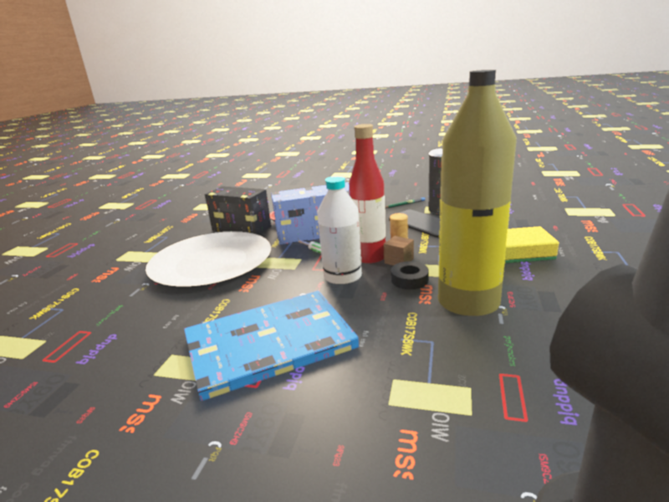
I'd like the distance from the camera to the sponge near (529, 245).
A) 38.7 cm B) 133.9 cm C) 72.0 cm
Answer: C)
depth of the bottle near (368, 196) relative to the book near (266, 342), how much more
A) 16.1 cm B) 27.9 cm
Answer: A)
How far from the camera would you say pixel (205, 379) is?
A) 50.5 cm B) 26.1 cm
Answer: A)
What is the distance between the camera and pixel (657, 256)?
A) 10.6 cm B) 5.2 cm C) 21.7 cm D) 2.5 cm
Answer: C)
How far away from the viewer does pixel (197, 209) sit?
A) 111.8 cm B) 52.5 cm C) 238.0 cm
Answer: A)
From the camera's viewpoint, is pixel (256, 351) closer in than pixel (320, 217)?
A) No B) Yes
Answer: B)
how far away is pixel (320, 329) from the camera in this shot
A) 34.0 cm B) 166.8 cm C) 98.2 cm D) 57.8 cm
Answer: D)
